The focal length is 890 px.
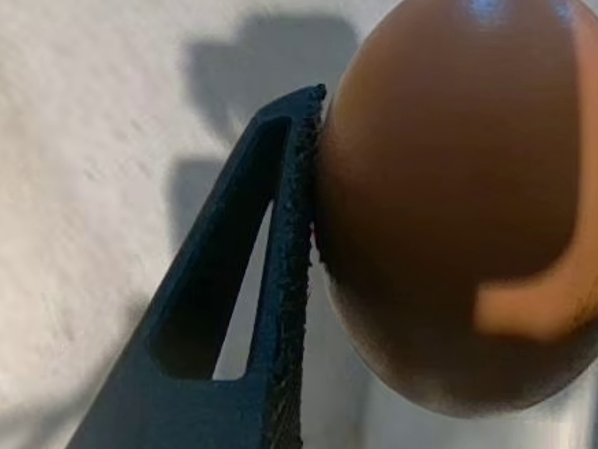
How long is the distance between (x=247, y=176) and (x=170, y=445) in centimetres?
3.8

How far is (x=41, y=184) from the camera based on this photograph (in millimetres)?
380

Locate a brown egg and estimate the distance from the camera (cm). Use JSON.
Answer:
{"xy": [486, 186], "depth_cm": 9.2}

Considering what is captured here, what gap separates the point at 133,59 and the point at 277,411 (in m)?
0.327

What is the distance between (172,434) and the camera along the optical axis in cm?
7.7

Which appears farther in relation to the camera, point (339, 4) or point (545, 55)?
point (339, 4)

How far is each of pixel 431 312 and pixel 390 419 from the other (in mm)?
304

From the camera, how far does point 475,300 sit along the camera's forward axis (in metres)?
0.096

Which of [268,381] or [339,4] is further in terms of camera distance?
[339,4]

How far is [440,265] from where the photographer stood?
9.6 cm

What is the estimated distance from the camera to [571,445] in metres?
0.269

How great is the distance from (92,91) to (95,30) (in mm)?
26

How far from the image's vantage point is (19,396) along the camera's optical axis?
37.6 cm

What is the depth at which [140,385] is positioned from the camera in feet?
0.268

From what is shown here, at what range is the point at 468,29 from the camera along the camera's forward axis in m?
0.095

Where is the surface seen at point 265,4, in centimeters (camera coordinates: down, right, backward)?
(-10.2, -1.4, -40.7)

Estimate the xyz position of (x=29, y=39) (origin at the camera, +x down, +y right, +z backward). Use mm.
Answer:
(-78, -111, -378)
